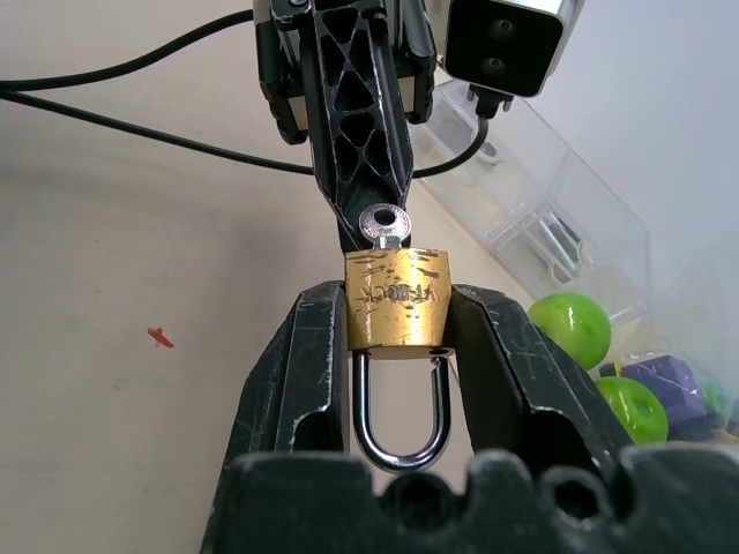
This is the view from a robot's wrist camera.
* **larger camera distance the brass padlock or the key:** The key
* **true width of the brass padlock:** 2.2 centimeters
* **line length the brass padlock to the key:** 2.9 centimeters
